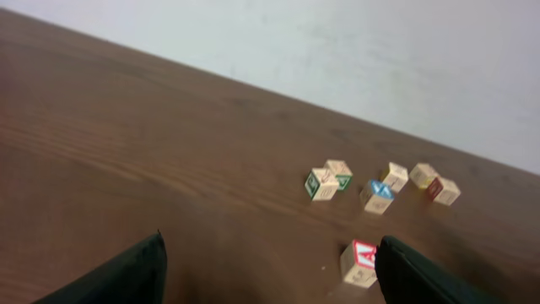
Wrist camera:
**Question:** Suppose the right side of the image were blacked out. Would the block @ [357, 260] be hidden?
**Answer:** Yes.

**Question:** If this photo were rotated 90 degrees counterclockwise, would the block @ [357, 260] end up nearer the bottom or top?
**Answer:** Top.

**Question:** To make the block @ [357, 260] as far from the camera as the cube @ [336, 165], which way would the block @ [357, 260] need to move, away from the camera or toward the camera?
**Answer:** Away from the camera.

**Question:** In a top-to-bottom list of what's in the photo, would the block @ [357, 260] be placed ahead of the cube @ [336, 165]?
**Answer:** No.

